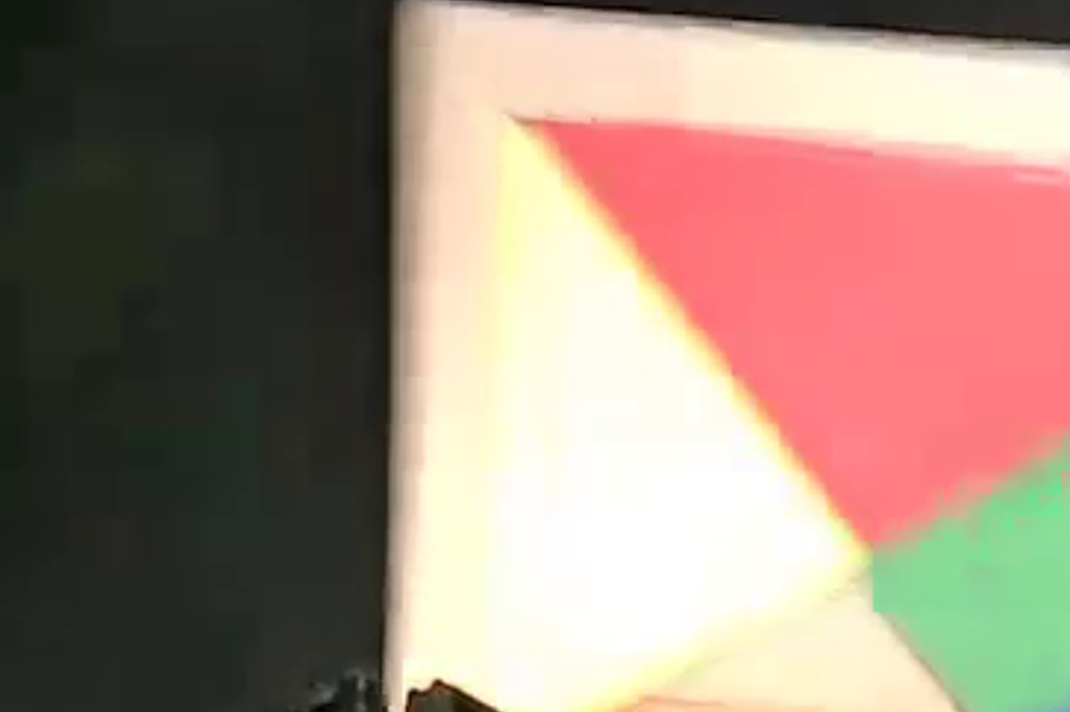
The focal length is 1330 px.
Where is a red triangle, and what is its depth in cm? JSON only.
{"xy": [930, 313], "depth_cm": 16.5}
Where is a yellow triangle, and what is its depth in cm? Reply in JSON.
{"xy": [662, 522], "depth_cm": 18.3}
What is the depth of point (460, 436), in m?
0.177
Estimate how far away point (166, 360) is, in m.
0.174
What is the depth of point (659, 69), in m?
0.151
